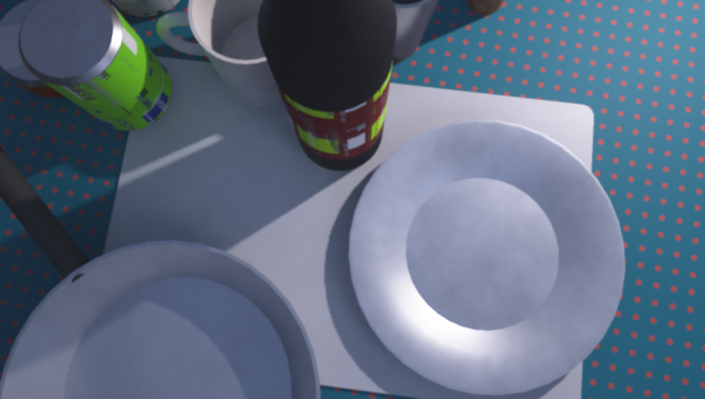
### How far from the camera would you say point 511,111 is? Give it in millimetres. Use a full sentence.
From the viewpoint of this photo, point 511,111 is 466 mm away.

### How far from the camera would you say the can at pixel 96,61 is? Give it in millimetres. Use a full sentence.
From the viewpoint of this photo, the can at pixel 96,61 is 363 mm away.

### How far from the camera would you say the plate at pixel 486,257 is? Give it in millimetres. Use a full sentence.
From the viewpoint of this photo, the plate at pixel 486,257 is 439 mm away.

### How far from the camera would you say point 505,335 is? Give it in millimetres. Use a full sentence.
From the viewpoint of this photo, point 505,335 is 426 mm away.

